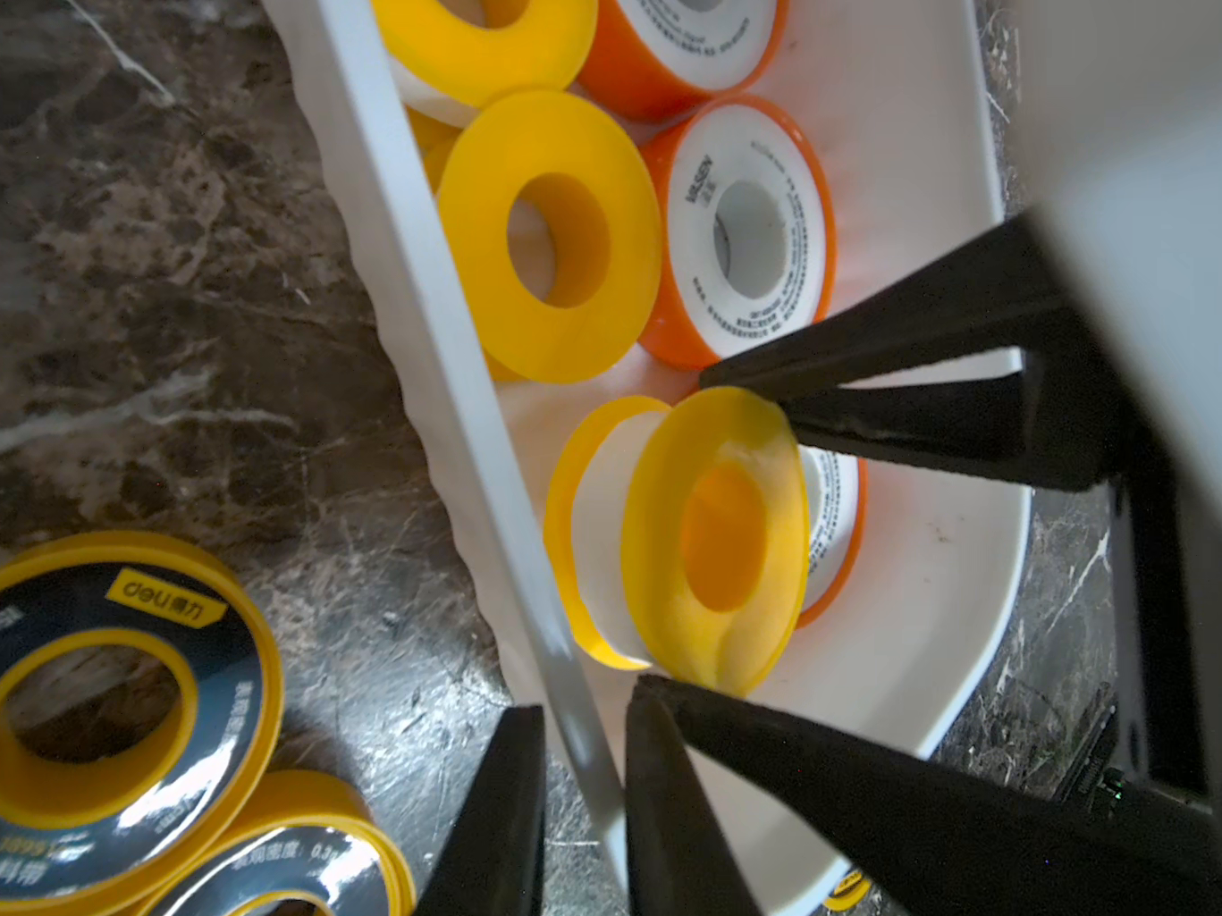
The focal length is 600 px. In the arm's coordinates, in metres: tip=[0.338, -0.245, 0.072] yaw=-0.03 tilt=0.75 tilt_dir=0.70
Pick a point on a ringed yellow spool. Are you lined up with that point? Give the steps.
Ringed yellow spool: at (47, 710)
Spot straight below the gripper: (583, 732)
Offset right in the image ≈ -0.072 m
Offset up in the image ≈ -0.001 m
Image right, in the arm's axes = (cos(yaw), sin(yaw)) = (cos(-0.03), sin(-0.03)) = (1.000, -0.030)
Image up, in the arm's axes = (-sin(yaw), cos(yaw)) = (0.030, 1.000)
Move = offset right · image right + offset up · image up = -0.072 · (1.000, -0.030) + (-0.001) · (0.030, 1.000) = (-0.072, 0.001) m
New position = tip + move = (0.338, -0.245) + (-0.072, 0.001) = (0.266, -0.244) m
Distance to move = √((-0.072)² + 0.001²) = 0.072 m
Lined up (within 0.02 m)? 0.072 ≥ 0.02, so no
